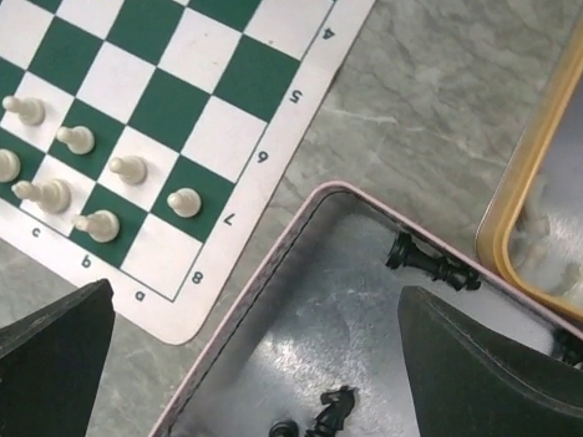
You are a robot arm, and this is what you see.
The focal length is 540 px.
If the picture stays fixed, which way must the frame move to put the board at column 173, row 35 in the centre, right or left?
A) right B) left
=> B
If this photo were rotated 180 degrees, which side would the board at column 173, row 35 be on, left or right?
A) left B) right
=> B
